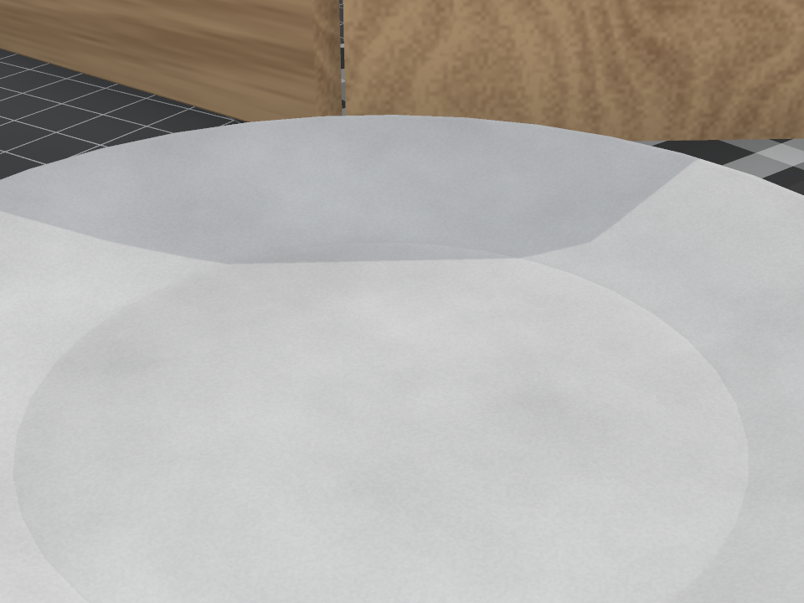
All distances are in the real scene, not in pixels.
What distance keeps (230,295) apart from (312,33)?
0.385 feet

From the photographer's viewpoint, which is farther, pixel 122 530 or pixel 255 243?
pixel 255 243

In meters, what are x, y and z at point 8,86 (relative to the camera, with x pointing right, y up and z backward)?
(-0.159, 0.087, -0.422)

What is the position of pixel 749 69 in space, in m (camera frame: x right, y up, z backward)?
(0.120, 0.080, -0.360)

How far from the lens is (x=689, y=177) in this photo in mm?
293

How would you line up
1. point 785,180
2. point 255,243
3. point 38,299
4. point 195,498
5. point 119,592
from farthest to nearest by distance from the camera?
1. point 785,180
2. point 255,243
3. point 38,299
4. point 195,498
5. point 119,592

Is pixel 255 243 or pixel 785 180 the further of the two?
pixel 785 180

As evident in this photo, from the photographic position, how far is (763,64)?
359 mm

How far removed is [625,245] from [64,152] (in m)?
0.20

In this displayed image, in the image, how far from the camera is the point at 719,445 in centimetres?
21.1

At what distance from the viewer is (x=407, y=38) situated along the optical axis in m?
0.35

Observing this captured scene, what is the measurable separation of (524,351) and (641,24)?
159 millimetres

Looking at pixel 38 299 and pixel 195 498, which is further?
pixel 38 299

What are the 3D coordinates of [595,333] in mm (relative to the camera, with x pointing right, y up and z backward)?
(46, -8, -249)

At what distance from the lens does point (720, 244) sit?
271mm

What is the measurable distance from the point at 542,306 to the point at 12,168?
192mm

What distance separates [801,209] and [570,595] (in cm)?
14.3

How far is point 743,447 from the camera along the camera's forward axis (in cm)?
21.1

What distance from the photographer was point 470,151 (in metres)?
0.32

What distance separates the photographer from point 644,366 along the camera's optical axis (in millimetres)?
237

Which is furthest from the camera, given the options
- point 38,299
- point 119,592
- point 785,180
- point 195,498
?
point 785,180

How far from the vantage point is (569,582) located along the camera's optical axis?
0.18m

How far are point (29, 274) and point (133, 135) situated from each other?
0.13 m
